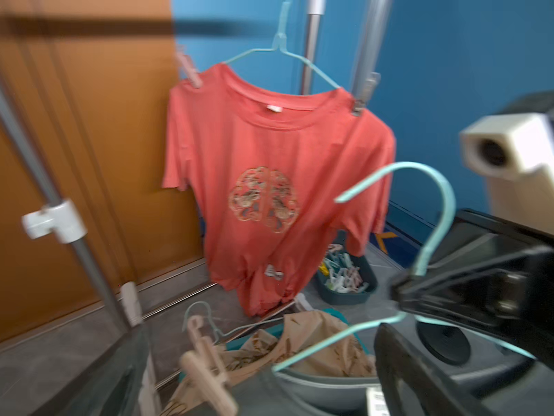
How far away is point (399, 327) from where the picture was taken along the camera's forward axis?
64.3 cm

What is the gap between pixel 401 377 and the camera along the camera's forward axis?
8.3 cm

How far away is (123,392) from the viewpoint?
79 millimetres

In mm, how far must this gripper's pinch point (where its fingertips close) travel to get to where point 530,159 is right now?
169

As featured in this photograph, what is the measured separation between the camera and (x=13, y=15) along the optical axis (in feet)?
1.025

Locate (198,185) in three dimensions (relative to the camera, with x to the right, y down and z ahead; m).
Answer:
(-0.176, -0.047, 0.506)

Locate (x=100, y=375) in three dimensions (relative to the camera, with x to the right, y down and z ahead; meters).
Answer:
(-0.052, 0.046, 0.066)

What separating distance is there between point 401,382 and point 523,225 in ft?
0.492

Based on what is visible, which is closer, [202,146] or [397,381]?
[397,381]

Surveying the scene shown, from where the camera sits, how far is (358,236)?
0.439m

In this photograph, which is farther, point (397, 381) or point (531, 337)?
point (531, 337)

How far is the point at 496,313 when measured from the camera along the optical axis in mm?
165

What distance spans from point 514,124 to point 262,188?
0.378m

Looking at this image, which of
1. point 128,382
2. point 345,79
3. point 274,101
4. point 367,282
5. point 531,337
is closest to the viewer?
point 128,382

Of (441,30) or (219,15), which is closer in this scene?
(219,15)

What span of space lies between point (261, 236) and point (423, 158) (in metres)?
0.548

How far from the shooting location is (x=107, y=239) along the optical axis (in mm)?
556

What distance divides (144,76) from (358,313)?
742 mm

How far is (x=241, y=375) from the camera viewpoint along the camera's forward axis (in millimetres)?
424

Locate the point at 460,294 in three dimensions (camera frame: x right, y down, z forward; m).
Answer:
(0.131, 0.058, 0.176)

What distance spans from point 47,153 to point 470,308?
0.634 m

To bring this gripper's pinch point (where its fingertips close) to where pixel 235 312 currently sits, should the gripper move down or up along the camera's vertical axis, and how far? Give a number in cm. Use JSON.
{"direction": "down", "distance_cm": 21.5}

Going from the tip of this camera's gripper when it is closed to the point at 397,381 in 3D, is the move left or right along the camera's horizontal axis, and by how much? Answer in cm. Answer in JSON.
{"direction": "right", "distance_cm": 4.8}

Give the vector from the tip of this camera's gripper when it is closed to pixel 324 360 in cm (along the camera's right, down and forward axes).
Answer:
(10.1, 24.5, 39.5)

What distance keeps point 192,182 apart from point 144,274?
362mm

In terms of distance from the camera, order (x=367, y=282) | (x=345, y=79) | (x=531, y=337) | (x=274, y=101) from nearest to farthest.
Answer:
(x=531, y=337), (x=274, y=101), (x=367, y=282), (x=345, y=79)

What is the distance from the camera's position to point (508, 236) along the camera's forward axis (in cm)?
16.2
